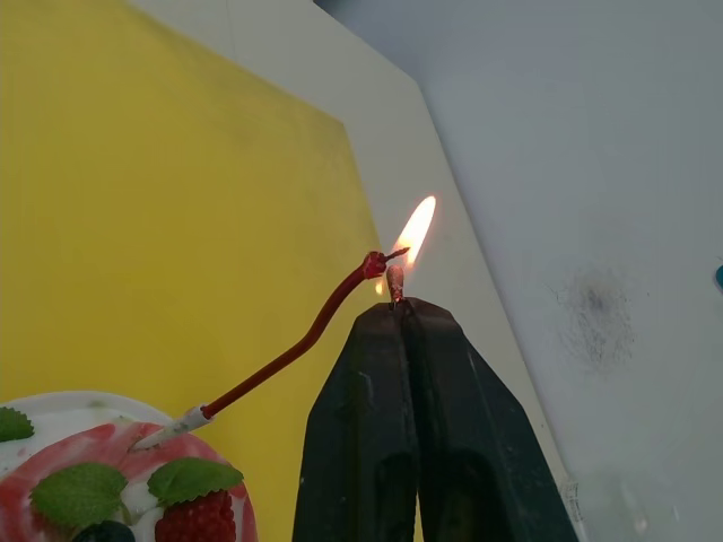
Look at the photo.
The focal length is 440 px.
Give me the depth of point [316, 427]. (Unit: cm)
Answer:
6.5
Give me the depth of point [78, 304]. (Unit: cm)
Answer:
19.2
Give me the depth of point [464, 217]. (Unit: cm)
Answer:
64.2
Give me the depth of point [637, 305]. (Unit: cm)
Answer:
51.0
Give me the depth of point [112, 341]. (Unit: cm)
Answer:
19.5
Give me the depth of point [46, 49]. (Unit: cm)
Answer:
24.0
